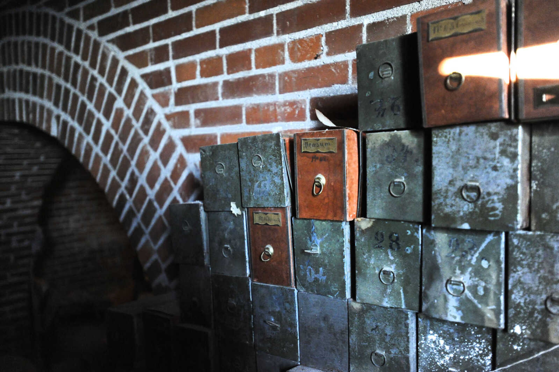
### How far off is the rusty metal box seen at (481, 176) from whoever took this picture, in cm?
95.4

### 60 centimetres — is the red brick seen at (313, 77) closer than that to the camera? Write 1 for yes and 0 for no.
0

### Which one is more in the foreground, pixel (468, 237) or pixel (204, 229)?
pixel (468, 237)

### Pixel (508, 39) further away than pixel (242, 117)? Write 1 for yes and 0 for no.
0

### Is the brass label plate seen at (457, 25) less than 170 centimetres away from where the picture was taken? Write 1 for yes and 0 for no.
1

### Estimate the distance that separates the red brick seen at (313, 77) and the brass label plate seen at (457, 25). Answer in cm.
55.1

